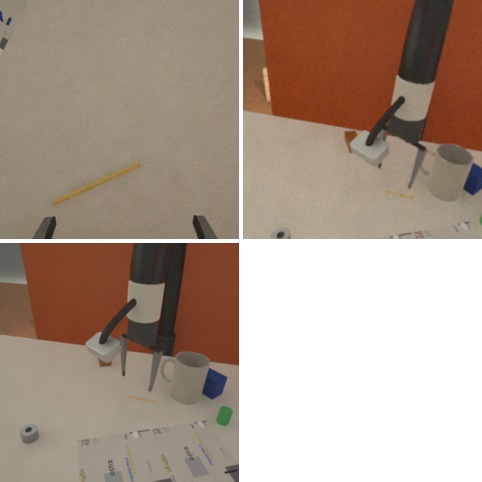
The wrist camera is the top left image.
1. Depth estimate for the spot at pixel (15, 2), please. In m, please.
0.160
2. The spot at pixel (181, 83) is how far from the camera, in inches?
7.0
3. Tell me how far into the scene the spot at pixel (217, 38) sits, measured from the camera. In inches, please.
6.7
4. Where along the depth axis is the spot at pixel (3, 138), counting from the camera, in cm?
18.8
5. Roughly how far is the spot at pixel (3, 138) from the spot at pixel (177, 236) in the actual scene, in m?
0.158
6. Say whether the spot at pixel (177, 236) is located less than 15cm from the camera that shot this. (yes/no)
No.
